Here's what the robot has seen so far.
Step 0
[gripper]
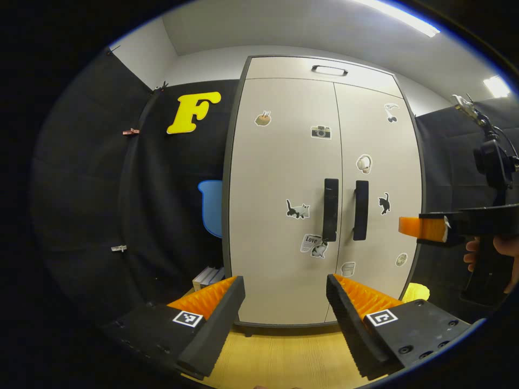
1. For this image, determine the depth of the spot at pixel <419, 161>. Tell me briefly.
Roughly 30.3 cm from the viewpoint.
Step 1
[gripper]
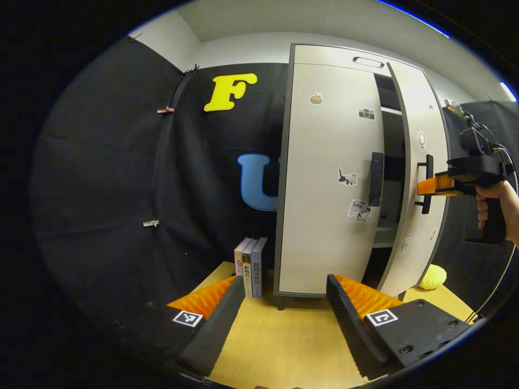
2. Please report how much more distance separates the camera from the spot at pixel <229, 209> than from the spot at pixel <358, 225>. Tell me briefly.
Just about 50.5 cm.
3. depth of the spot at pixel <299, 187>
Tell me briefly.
It's 41.5 cm away.
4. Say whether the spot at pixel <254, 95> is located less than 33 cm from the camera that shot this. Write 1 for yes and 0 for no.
0
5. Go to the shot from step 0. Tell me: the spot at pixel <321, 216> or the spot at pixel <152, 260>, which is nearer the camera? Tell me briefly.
That would be the spot at pixel <321, 216>.
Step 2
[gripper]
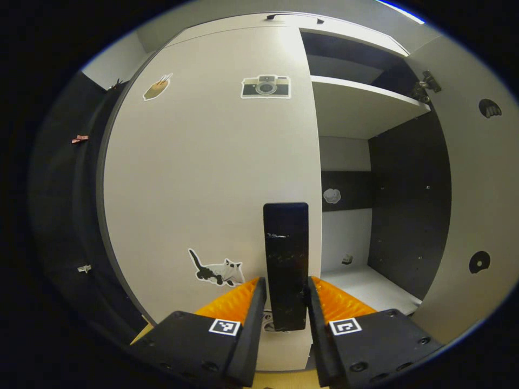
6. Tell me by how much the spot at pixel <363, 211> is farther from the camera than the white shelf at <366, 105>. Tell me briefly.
Approximately 19.6 cm.
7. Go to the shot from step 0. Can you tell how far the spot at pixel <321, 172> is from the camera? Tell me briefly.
Around 35.9 cm.
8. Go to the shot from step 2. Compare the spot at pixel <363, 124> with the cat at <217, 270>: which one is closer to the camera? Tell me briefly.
The cat at <217, 270>, I think.
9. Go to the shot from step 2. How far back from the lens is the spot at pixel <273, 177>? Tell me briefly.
Roughly 14.4 cm.
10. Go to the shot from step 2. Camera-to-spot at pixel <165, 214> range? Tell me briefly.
It's roughly 15.2 cm from the lens.
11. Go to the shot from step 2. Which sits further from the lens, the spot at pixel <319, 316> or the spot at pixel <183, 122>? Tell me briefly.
Farther: the spot at pixel <183, 122>
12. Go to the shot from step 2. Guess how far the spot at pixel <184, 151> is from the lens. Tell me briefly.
About 14.9 cm.
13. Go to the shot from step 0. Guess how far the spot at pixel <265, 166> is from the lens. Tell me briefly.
That's 37.6 cm.
